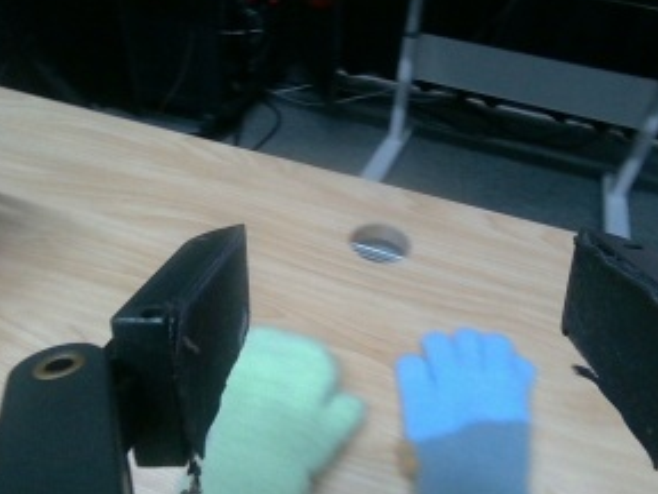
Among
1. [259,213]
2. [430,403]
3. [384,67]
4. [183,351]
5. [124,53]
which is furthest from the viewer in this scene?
[384,67]

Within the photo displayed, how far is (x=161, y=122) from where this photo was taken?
163.6 cm

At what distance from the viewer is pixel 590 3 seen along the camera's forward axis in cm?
133.5

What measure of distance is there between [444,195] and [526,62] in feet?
1.526

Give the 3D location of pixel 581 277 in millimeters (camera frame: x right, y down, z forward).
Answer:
(47, 6, 90)

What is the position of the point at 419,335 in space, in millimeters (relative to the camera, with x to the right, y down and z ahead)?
(62, 60, 339)

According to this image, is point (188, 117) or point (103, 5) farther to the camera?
point (188, 117)

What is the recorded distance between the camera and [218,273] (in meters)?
0.083

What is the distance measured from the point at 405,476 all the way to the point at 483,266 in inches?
7.45

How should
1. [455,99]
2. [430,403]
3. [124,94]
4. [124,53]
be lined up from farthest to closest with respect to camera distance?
1. [455,99]
2. [124,94]
3. [124,53]
4. [430,403]

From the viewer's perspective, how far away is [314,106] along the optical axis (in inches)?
77.51

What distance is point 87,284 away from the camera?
35.9cm

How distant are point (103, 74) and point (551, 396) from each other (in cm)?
165.2

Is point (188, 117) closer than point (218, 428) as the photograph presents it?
No

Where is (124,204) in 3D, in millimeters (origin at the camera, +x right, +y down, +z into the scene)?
(-172, -36, 430)

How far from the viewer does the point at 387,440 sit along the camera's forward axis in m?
0.281

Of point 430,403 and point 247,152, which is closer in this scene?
point 430,403

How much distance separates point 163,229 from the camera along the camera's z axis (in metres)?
0.409

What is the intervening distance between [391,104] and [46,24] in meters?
1.210

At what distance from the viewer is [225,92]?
1.612 meters

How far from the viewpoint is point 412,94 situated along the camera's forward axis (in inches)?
80.46

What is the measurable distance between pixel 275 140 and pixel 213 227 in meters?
1.382

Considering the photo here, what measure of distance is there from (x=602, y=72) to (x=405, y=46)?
1.900 ft
